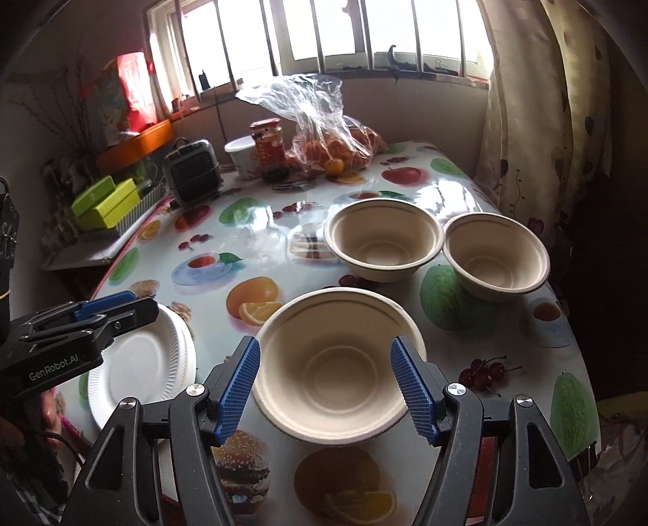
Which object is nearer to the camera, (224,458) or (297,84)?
(224,458)

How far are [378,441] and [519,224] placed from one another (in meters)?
0.280

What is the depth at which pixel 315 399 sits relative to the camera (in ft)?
0.637

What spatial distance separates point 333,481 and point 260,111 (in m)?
0.854

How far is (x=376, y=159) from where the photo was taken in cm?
54.1

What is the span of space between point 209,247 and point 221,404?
0.352 meters

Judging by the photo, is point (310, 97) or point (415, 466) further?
point (310, 97)

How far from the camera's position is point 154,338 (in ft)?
0.765

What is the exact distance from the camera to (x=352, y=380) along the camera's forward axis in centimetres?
20.2

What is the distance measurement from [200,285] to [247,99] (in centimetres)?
44.3

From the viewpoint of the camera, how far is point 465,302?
0.780 feet

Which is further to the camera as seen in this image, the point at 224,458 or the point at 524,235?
the point at 524,235

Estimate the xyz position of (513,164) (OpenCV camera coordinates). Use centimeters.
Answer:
(41.6, -24.3, 38.5)

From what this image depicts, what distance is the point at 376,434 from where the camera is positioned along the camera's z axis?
128 mm

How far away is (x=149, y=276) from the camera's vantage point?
34.6cm

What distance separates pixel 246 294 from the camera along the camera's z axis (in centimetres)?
29.0

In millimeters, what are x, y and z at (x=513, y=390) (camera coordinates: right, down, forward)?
(172, 104, 159)
